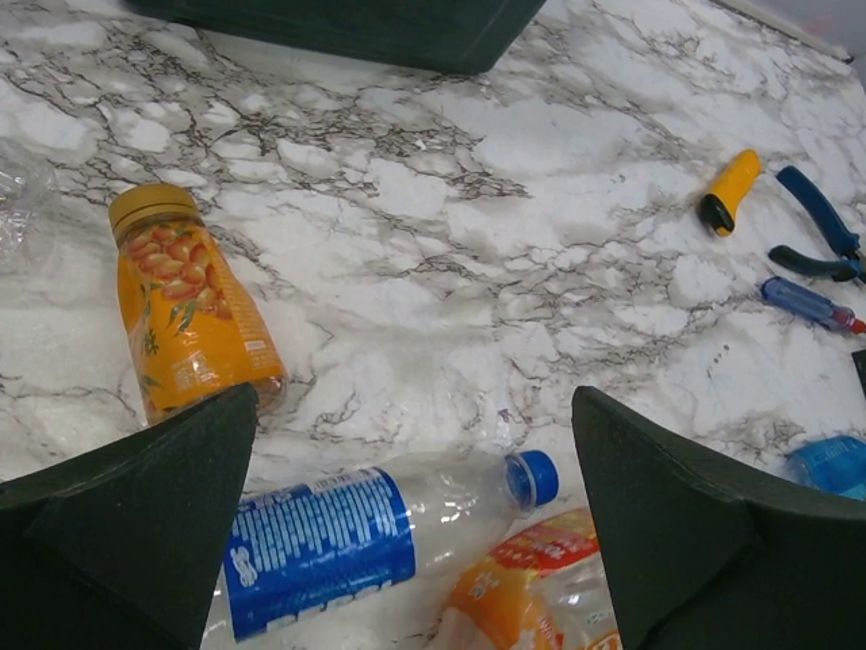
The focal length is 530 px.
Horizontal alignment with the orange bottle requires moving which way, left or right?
For the orange bottle, it's left.
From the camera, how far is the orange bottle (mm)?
The camera is 217 millimetres from the orange bottle.
